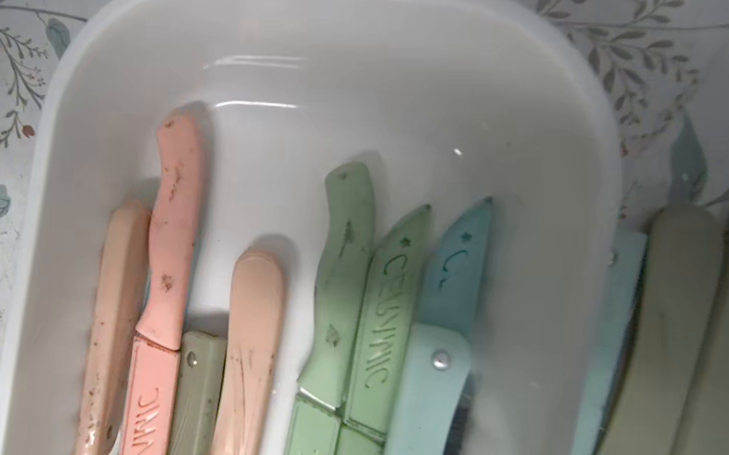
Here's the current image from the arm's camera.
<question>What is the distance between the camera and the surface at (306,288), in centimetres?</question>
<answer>20.0 cm.</answer>
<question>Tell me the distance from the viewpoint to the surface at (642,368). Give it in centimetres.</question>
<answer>19.9 cm.</answer>
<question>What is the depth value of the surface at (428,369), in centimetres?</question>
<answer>18.3 cm.</answer>
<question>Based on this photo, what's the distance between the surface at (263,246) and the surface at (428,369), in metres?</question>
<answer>0.078 m.</answer>
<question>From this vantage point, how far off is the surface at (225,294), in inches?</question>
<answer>7.8 in.</answer>
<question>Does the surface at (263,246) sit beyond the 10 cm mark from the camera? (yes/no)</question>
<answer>Yes.</answer>
